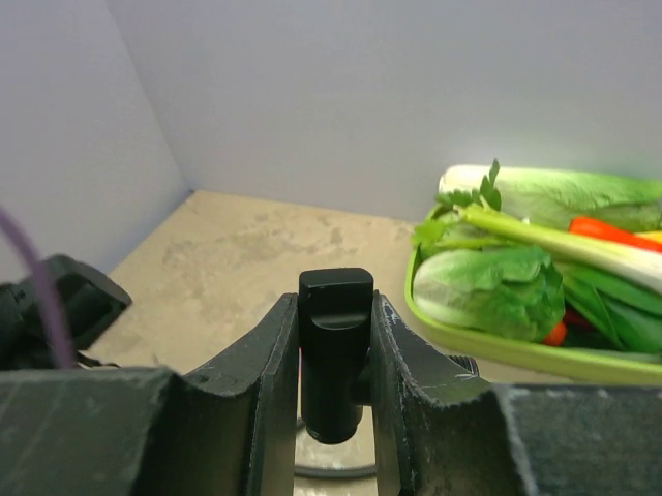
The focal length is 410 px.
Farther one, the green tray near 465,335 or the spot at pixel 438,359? The green tray near 465,335 sits farther back.
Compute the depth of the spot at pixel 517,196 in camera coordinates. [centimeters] Depth: 58.2 cm.
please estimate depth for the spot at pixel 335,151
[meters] Looks like 0.744 m.
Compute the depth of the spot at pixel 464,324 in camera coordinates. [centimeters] Approximately 48.3 cm.
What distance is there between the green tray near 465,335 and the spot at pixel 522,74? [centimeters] My estimate is 35.4 cm.
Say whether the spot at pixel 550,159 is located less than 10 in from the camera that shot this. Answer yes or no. No
